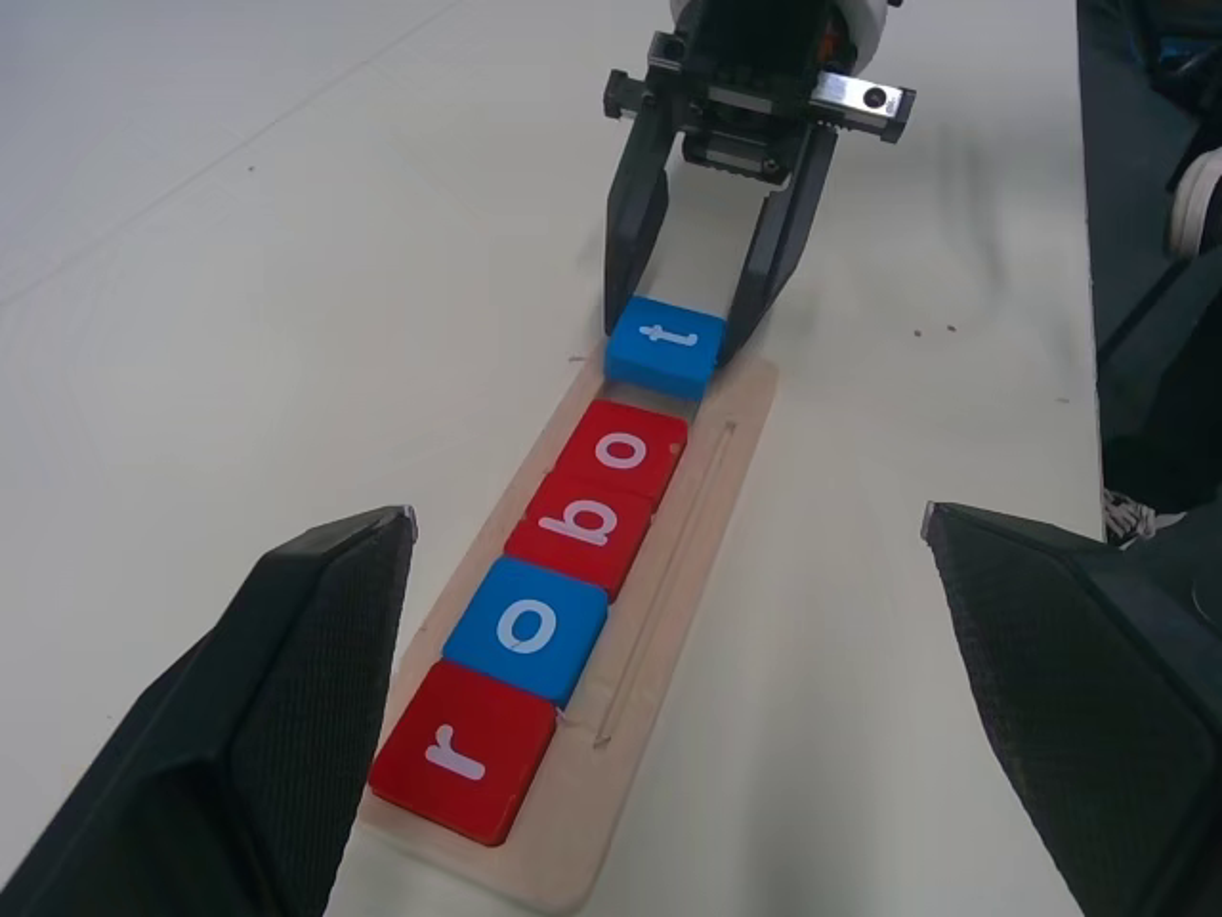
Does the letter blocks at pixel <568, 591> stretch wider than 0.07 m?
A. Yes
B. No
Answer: B
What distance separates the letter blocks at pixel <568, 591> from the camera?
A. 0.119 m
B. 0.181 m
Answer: B
